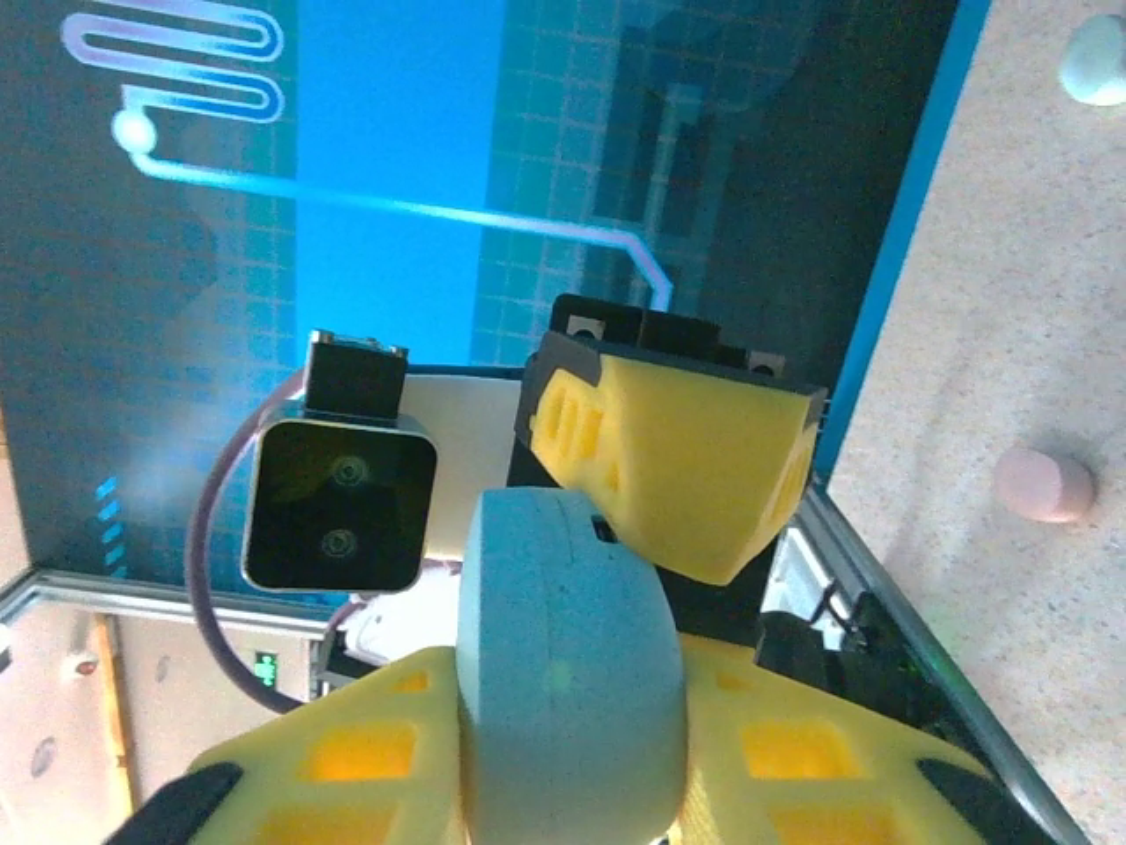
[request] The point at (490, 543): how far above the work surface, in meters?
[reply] 0.333 meters
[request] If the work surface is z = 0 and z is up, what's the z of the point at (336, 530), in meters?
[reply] 0.371 meters
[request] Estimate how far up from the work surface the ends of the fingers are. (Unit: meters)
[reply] 0.319 meters
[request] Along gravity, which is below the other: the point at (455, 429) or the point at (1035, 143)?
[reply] the point at (1035, 143)
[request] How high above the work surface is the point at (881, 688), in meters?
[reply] 0.039 meters
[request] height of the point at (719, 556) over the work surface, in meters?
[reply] 0.303 meters
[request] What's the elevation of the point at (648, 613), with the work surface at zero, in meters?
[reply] 0.312 meters
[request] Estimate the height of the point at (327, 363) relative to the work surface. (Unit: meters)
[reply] 0.379 meters
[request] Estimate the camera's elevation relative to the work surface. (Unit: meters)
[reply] 0.331 meters
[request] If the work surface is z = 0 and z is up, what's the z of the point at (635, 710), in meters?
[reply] 0.314 meters
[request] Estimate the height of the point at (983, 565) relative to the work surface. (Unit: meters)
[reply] 0.000 meters
